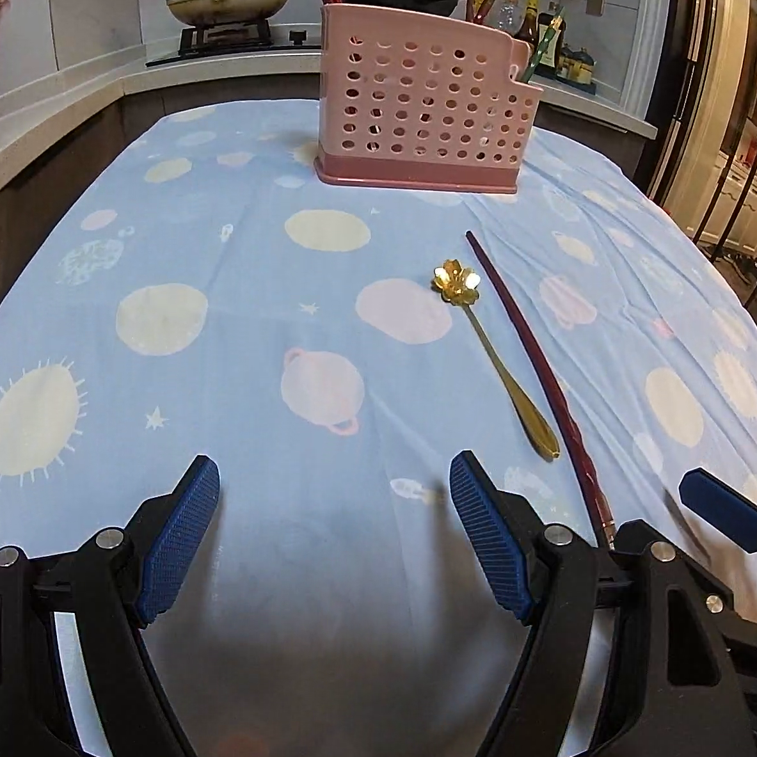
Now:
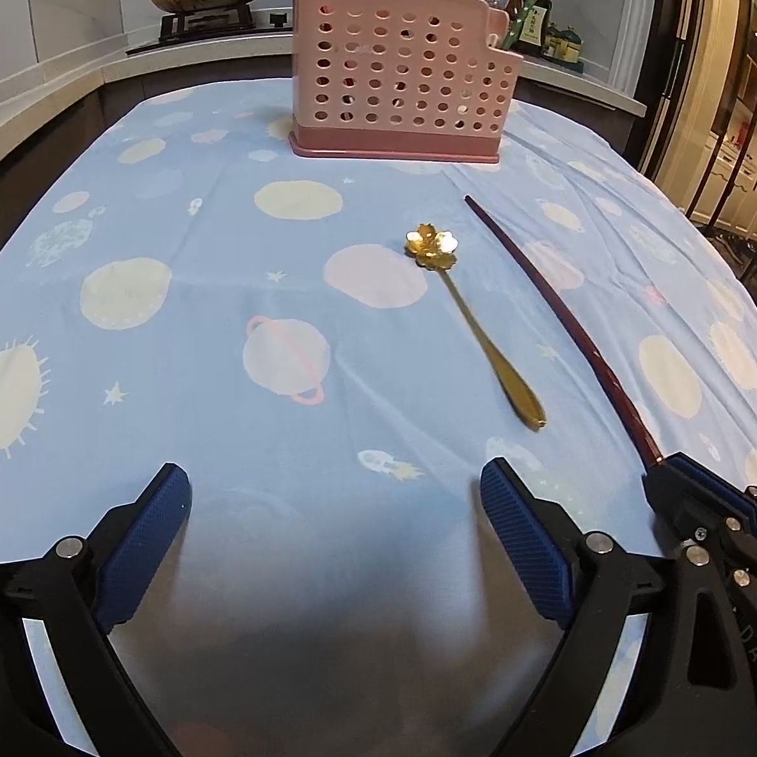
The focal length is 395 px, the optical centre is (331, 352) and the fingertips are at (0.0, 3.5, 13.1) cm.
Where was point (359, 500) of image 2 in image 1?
[390, 524]
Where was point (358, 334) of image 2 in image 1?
[389, 368]
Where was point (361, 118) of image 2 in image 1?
[386, 148]
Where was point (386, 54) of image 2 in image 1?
[413, 86]
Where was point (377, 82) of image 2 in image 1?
[403, 114]
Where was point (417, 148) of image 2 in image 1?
[440, 178]
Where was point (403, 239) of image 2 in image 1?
[429, 274]
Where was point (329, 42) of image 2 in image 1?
[358, 72]
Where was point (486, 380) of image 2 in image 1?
[506, 414]
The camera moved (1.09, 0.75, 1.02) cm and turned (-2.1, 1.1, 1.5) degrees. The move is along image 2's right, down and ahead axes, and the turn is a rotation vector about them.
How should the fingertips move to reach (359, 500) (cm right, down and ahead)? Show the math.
In image 1: (390, 524)
Lens distortion: too large to triangulate
Estimated depth ≈ 11.8 cm
Right of the camera ≈ 0.9 cm
Down from the camera ≈ 4.7 cm
From the fingertips = (right, down, depth) - fingertips = (0.9, 4.7, 11.8) - (0.0, 3.5, 13.1) = (0.9, 1.2, -1.3) cm
If I closed now, would that point be between the fingertips? yes
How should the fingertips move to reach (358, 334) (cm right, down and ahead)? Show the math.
In image 1: (389, 368)
Lens distortion: small
With the camera's turn undone = (389, 368) rotated by (2.1, -1.1, -1.5) degrees = (381, 352)
Disparity in x = 381 - 358 = 23 px
Pixels from centre = 381 - 331 = 50 px
Depth = (focal length × move right - pixels from centre × move ahead) / disparity = (395 × 1.09 - 50 × 1.02) / 23 = (430.55 - 51) / 23 = 379.55 / 23 = 16.5 cm
Right of the camera = (x - centre x) × depth / focal length = (358 - 331) × 16.5 / 395 = 1.1 cm
Down from the camera = (y - centre y) × depth / focal length = (334 - 352) × 16.5 / 395 = -0.8 cm
From the fingertips = (right, down, depth) - fingertips = (1.1, -0.8, 16.5) - (0.0, 3.5, 13.1) = (1.1, -4.3, 3.4) cm
If I closed now, would that point be between the fingertips? no
